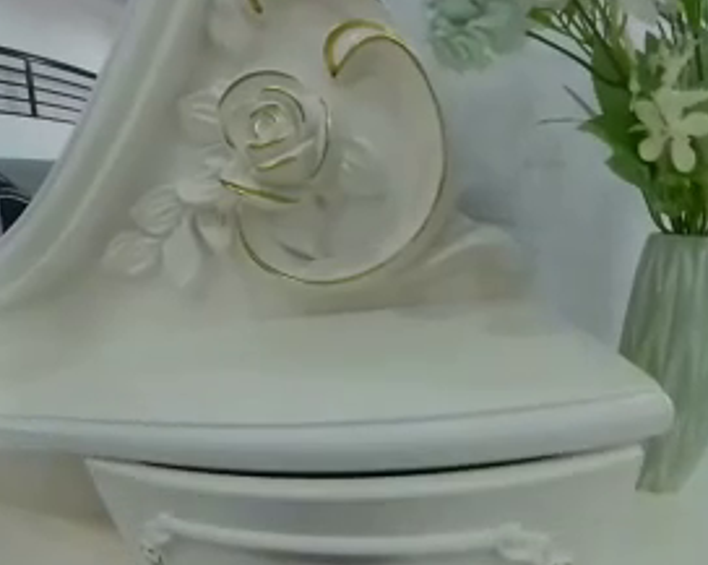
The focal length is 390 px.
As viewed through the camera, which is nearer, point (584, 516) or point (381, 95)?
point (584, 516)

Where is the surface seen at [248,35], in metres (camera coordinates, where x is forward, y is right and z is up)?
(0.202, -0.052, 0.134)

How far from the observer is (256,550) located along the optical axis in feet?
0.31

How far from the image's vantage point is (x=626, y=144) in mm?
148

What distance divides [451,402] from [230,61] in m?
0.21

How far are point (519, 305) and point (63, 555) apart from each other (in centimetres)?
28.4

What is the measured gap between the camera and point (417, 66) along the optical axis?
189mm

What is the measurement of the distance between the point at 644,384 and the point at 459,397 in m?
0.05

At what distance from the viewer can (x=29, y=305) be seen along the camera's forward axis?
24.9 cm

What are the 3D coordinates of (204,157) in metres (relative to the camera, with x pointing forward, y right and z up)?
(0.216, -0.081, 0.072)

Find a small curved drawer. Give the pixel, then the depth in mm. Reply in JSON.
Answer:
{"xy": [355, 501], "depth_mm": 91}

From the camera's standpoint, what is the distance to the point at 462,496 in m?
0.09

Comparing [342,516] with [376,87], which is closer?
[342,516]

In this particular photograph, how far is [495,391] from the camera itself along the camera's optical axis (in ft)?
0.31

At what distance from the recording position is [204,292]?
23.0 cm

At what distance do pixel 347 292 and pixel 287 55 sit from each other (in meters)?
0.13

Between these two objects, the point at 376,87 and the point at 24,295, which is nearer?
the point at 376,87

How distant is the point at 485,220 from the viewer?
0.665ft
